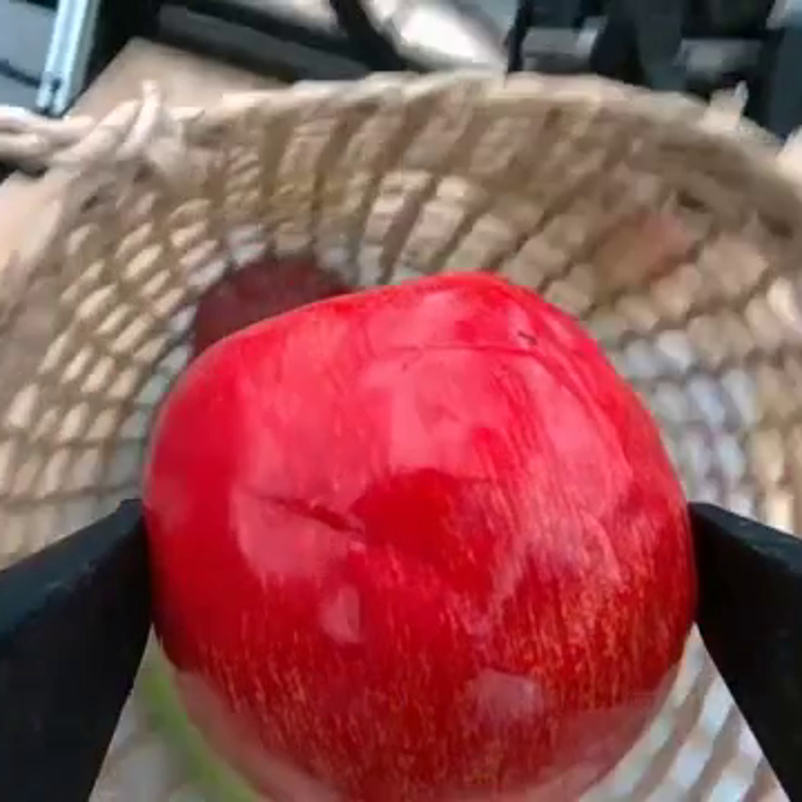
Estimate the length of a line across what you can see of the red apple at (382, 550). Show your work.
True size ≈ 6.9 cm
Endpoints: (154, 572), (684, 521)
Size in pixels = √((684 - 154)² + (572 - 521)²) = 532 px
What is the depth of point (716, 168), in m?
0.223
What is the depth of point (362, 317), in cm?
9.7
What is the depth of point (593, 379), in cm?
9.7
